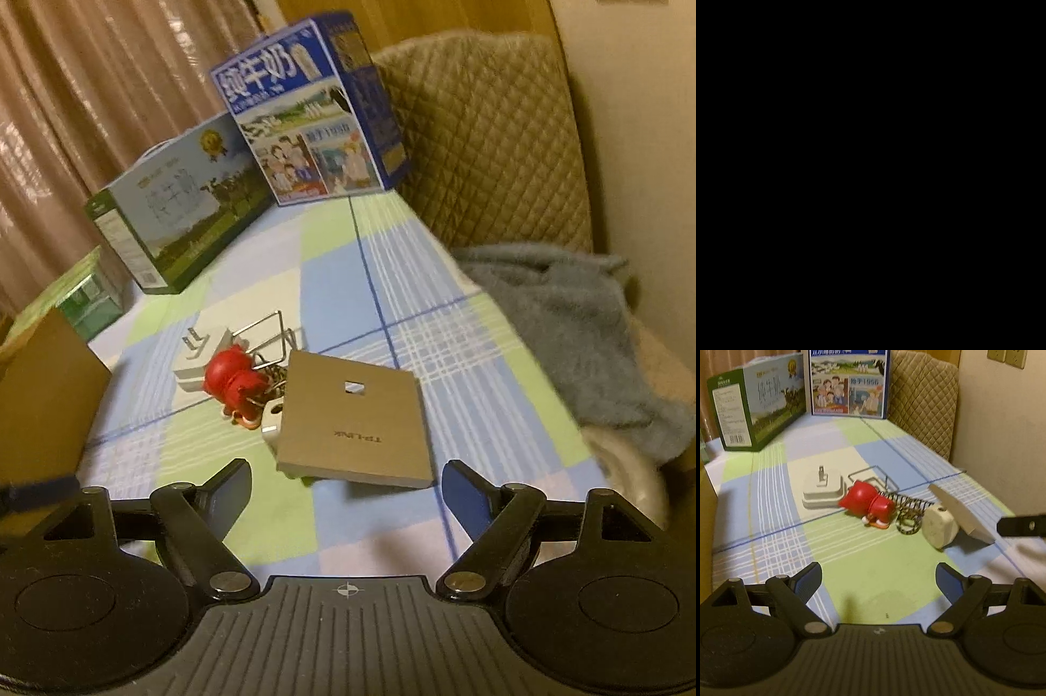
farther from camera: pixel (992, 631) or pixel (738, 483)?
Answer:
Pixel (738, 483) is more distant.
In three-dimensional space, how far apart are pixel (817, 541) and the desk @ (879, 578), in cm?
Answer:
Roughly 9.2 cm.
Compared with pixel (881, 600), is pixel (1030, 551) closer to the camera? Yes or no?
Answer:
No
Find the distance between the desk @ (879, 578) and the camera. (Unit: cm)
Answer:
Close to 23.6 cm.
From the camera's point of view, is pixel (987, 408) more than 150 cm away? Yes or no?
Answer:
No
